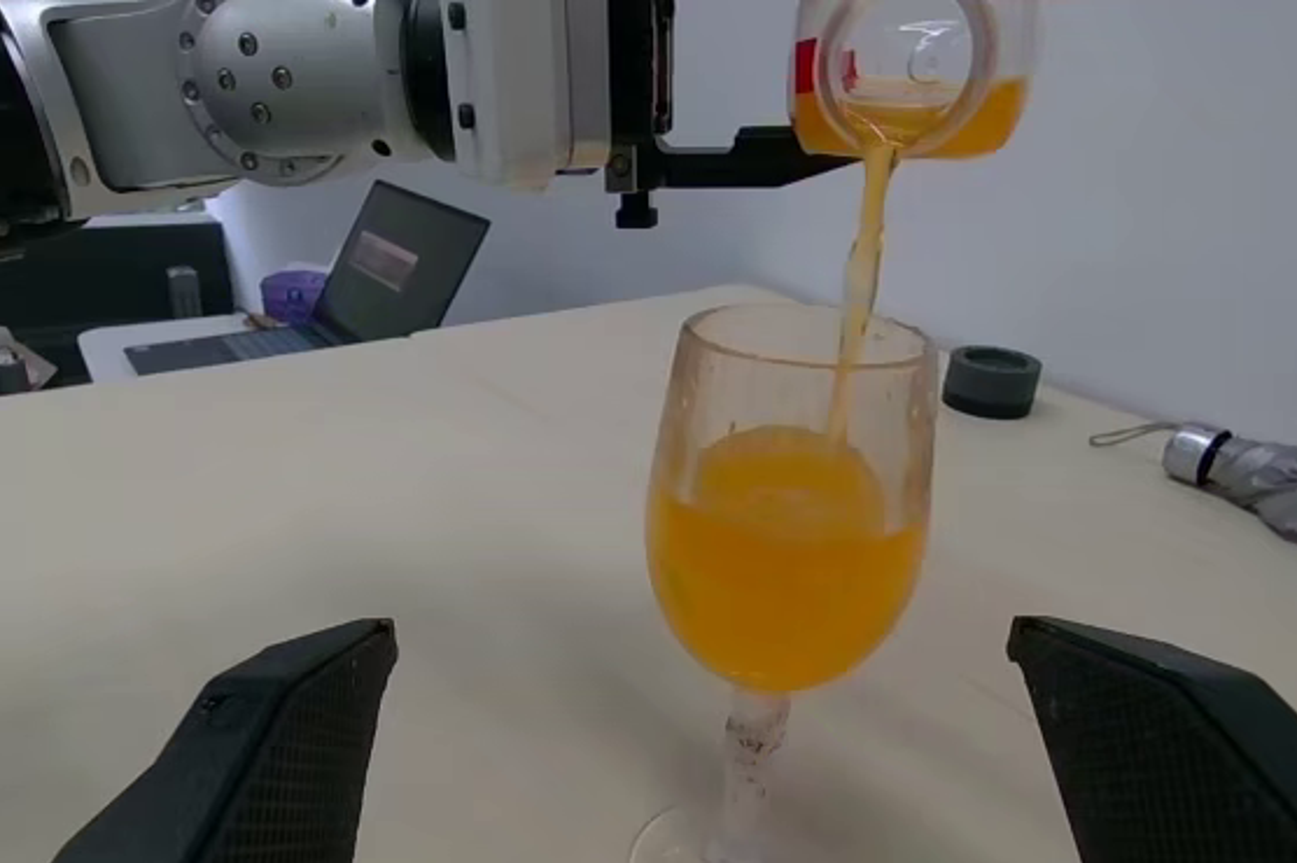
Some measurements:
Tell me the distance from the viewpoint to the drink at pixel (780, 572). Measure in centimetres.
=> 21.3cm.
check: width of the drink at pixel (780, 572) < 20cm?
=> Yes.
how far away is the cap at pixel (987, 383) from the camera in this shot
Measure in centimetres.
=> 65.4cm.
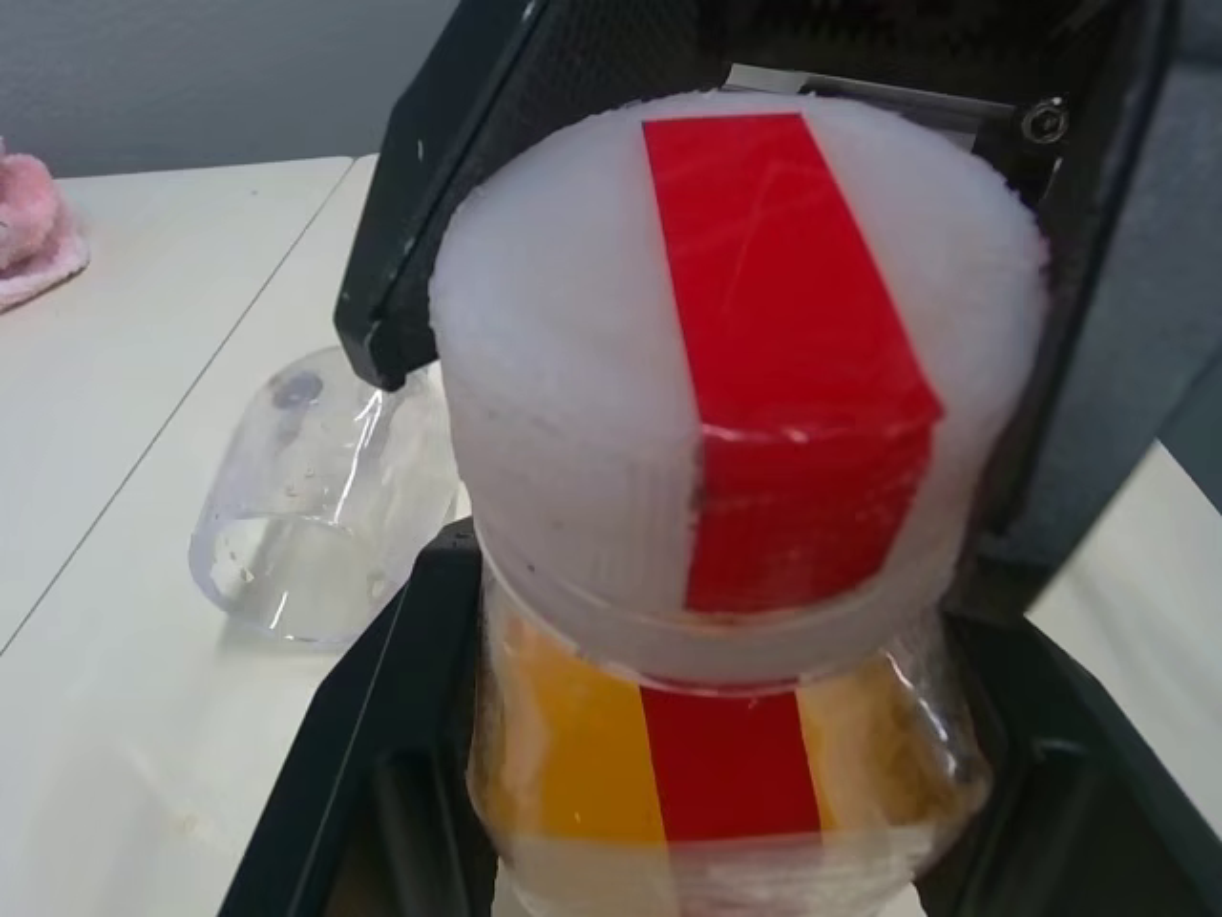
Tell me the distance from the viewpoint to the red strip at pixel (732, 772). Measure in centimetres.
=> 5.9cm.
